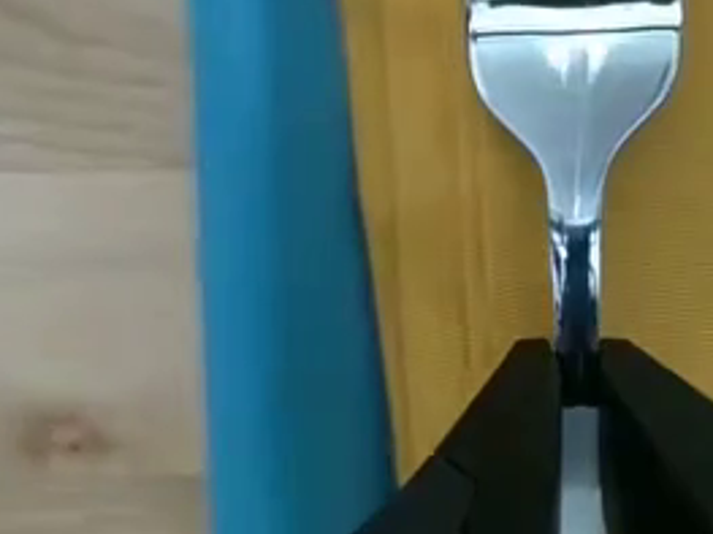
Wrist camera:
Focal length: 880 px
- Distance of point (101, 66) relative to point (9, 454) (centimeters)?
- Best guess: 6.2 centimeters.
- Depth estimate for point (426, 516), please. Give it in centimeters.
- 6.5 centimeters or so.
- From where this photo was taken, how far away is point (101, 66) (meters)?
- Roughly 0.134 meters from the viewpoint.
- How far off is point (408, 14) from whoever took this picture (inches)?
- Looks like 4.6 inches.
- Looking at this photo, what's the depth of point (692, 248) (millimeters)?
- Roughly 112 millimeters from the viewpoint.
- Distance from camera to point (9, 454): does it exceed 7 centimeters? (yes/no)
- Yes.
